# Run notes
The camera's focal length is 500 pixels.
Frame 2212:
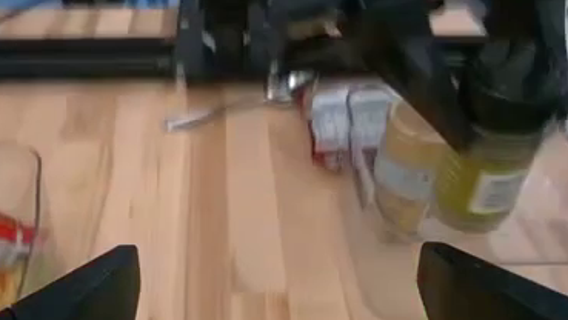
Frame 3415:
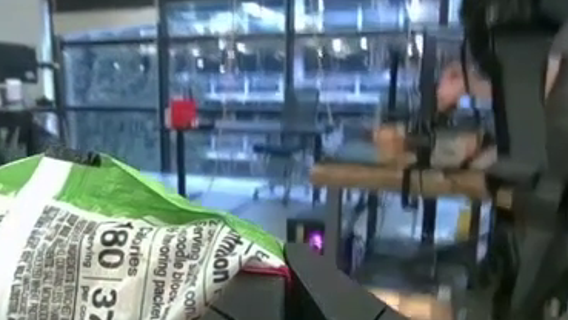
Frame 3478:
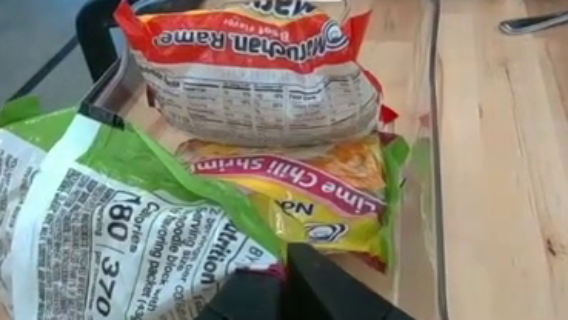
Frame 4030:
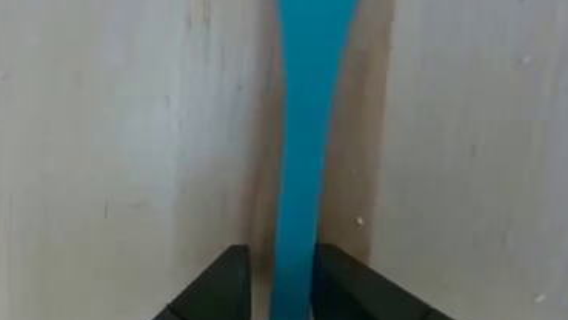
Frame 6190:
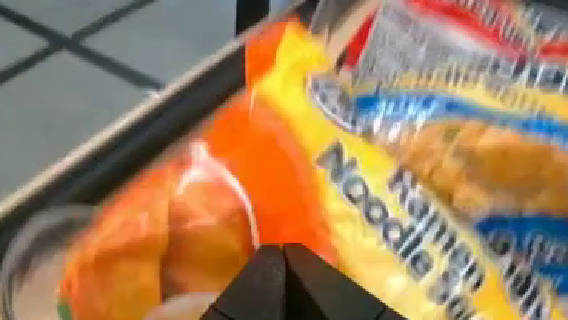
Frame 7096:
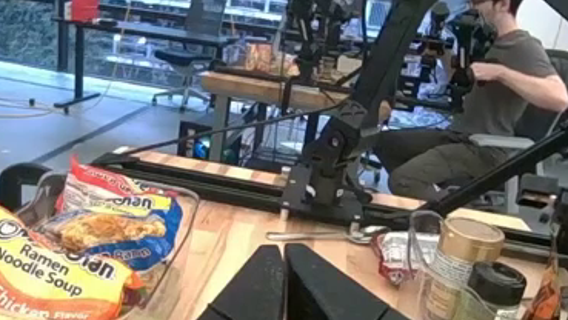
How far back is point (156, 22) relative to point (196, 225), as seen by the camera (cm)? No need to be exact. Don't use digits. three hundred sixty-one centimetres
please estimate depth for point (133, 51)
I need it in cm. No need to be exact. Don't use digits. four hundred fifty centimetres
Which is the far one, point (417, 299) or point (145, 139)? point (145, 139)
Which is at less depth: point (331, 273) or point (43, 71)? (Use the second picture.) point (331, 273)
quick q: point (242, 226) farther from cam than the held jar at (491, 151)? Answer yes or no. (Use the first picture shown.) yes
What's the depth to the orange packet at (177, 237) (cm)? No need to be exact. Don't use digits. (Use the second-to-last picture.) eleven centimetres
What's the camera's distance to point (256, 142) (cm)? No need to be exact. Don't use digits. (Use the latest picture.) three hundred one centimetres
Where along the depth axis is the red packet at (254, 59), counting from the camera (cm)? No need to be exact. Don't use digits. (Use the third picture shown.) twenty-three centimetres
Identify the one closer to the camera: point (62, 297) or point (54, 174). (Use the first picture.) point (62, 297)
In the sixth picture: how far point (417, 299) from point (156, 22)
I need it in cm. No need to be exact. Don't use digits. four hundred sixteen centimetres
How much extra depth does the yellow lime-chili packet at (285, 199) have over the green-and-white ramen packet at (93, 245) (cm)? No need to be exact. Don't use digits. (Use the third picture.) thirteen centimetres
